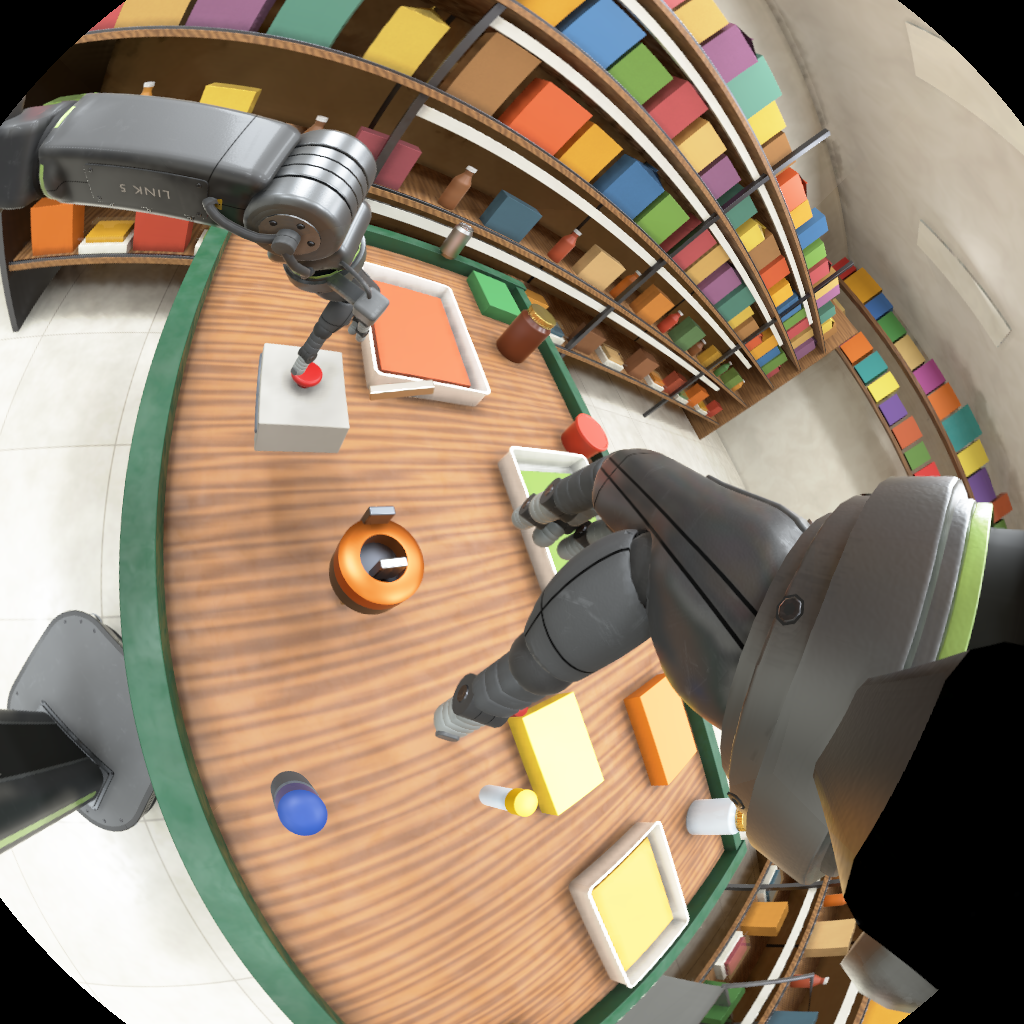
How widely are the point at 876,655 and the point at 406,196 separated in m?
1.687

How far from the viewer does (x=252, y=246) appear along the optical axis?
0.625 m

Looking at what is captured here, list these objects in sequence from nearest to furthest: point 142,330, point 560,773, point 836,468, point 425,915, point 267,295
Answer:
point 425,915 < point 560,773 < point 267,295 < point 142,330 < point 836,468

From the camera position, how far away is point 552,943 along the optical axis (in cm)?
35.2

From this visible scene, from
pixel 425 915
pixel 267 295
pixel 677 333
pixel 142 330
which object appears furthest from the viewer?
pixel 677 333

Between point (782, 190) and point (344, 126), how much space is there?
2.421m

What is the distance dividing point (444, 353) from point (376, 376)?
8.79 inches

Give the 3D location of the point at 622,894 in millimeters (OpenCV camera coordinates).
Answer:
(203, 701, 438)

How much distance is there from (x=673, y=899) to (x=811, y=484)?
5.880 m

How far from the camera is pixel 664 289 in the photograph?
117.84 inches

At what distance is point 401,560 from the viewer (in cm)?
35.1

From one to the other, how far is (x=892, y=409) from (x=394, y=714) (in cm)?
563.0

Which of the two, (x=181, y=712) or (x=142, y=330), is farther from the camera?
(x=142, y=330)

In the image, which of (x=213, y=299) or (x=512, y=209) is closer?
(x=213, y=299)

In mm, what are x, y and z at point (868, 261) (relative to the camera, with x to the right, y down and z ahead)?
(5001, -3514, 2904)

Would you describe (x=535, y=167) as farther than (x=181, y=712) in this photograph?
Yes

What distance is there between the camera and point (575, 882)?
0.430m

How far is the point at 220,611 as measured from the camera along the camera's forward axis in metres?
0.369

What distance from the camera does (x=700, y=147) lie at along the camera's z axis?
1.077m

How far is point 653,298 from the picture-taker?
2126mm

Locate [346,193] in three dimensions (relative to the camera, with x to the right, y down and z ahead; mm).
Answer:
(-92, -177, 149)

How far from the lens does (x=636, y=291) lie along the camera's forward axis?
2.863 meters

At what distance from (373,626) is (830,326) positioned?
478.1cm
